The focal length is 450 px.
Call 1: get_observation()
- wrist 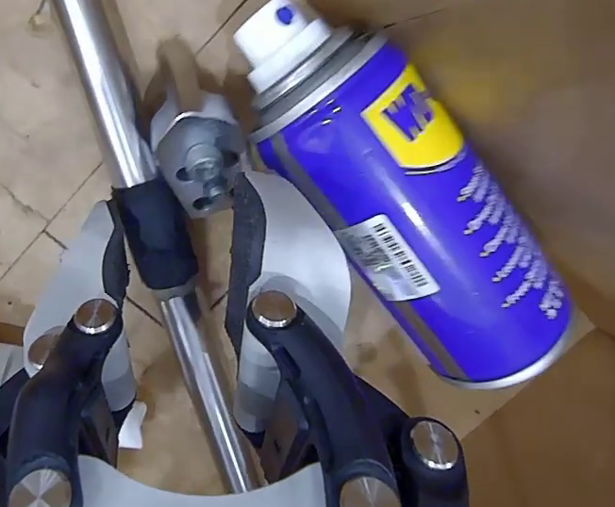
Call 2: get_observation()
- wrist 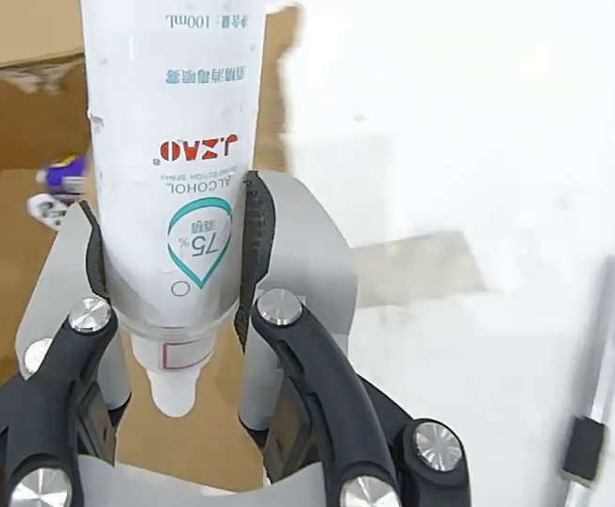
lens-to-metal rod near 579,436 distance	30 cm
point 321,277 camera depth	9 cm
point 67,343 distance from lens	7 cm
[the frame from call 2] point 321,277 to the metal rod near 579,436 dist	28 cm
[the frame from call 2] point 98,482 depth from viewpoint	6 cm
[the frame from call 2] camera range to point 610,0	38 cm
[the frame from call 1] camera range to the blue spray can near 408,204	11 cm
